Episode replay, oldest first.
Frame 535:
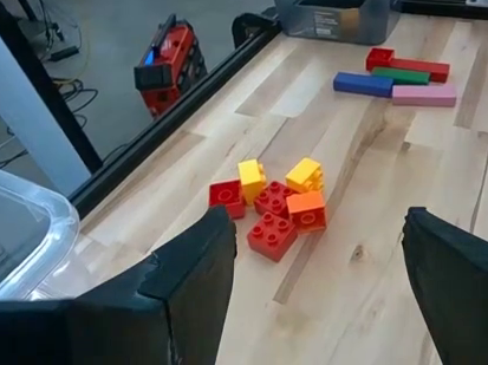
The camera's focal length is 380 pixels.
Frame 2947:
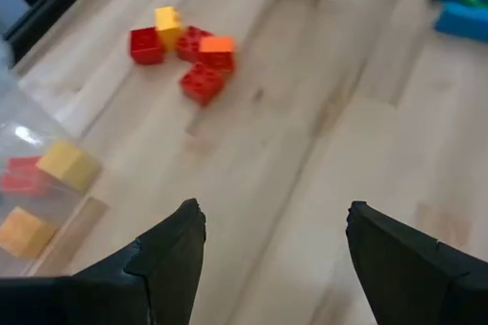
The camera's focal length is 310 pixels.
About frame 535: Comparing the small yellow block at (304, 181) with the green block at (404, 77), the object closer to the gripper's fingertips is the small yellow block.
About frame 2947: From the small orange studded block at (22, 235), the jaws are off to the right as seen in the photo.
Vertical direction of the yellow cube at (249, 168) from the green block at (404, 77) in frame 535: down
